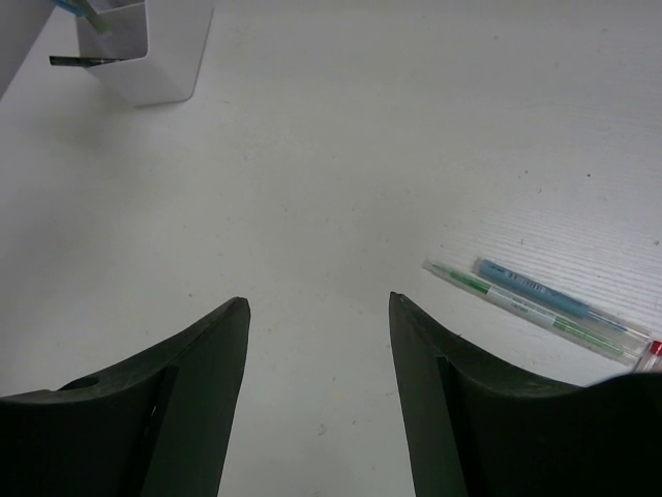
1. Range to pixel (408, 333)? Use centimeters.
11 cm.
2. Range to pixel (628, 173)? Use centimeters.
30 cm.
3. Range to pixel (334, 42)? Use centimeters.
43 cm.
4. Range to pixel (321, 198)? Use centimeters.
38 cm.
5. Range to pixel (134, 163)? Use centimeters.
46 cm.
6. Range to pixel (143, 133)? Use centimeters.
48 cm.
